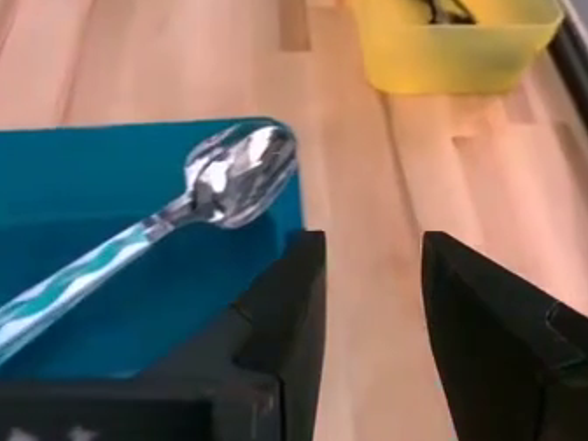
Which of the image's two halves, right or left, should you print if you want the part of the blue tray near (x=4, y=202) in the print?
Left
Pushed sideways the short way to the frame's border, which border does the blue tray near (x=4, y=202) hit, right or left?
Left
